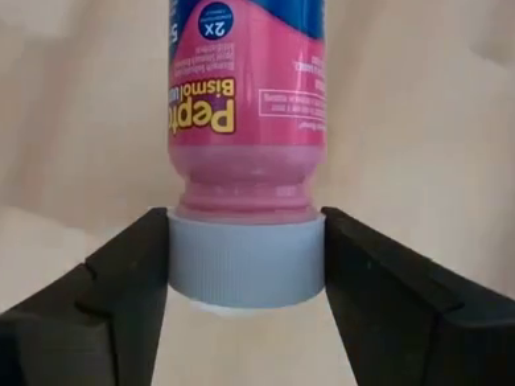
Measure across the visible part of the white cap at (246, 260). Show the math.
Actual size ≈ 1.7 cm
Edges: (245, 307), (247, 225)
Apparent size = √((247 - 245)² + (307 - 225)²) = 82 px
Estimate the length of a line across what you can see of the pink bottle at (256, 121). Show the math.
Actual size ≈ 3.4 cm
Edges: (169, 121), (325, 121)
Apparent size = 325 - 169 = 156 px
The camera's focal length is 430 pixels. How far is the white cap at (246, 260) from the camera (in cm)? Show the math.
Depth = focal length · actual size / apparent size = 430 · 1.7 / 82 = 8.9 cm
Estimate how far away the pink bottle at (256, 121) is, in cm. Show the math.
Depth = focal length · actual size / apparent size = 430 · 3.4 / 156 = 9.4 cm
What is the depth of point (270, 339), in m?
0.21
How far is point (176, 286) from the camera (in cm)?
9.4
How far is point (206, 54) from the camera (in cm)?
8.8
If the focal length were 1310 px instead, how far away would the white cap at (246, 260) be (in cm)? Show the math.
Depth = focal length · actual size / apparent size = 1310 · 1.7 / 82 = 27.2 cm
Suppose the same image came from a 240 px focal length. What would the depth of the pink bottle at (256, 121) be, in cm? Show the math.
Depth = focal length · actual size / apparent size = 240 · 3.4 / 156 = 5.2 cm
